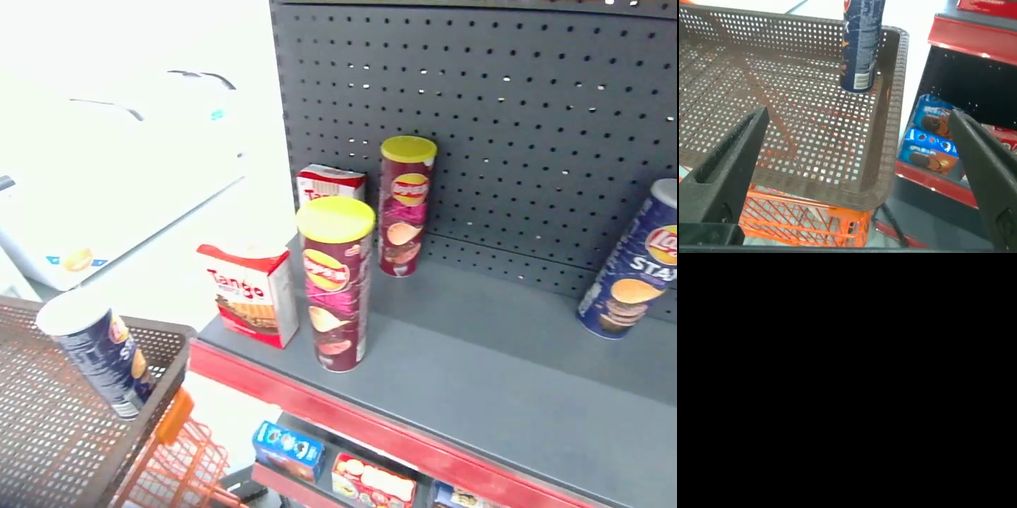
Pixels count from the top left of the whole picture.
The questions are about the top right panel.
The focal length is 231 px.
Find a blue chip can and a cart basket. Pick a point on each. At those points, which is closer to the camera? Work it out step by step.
Blue chip can: pixel (861, 49), depth ~ 34.4 cm
Cart basket: pixel (699, 91), depth ~ 42.8 cm
Comparison: 34.4 < 42.8
Closer to the camera: blue chip can
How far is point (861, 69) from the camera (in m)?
0.37
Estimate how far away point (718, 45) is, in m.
0.52
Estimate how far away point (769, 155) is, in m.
0.34
